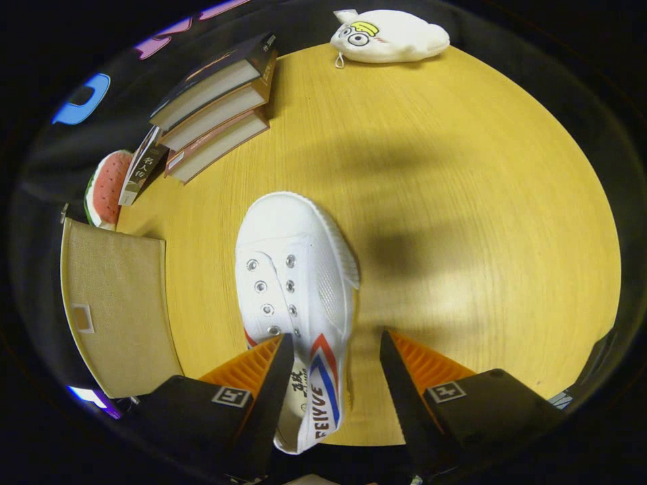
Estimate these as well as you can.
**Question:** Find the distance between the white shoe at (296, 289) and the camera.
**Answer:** 14.7cm

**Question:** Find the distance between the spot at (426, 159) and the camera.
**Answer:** 16.7cm

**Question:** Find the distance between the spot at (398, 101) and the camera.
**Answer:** 19.0cm

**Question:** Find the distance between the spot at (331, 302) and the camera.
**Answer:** 14.0cm

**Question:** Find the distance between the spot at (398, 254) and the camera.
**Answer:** 16.2cm

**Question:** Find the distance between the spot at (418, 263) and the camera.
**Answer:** 15.5cm

